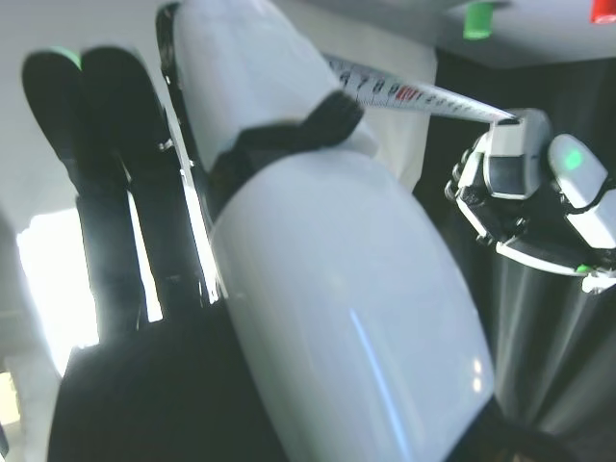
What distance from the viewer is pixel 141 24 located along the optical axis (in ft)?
0.795

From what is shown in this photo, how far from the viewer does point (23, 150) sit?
224mm

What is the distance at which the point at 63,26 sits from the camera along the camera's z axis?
216mm

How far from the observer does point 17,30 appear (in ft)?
0.664

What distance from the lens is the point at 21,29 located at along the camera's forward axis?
8.01 inches

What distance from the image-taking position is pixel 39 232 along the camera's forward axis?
9.70 inches

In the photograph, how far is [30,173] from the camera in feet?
0.756

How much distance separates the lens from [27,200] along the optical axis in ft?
0.771
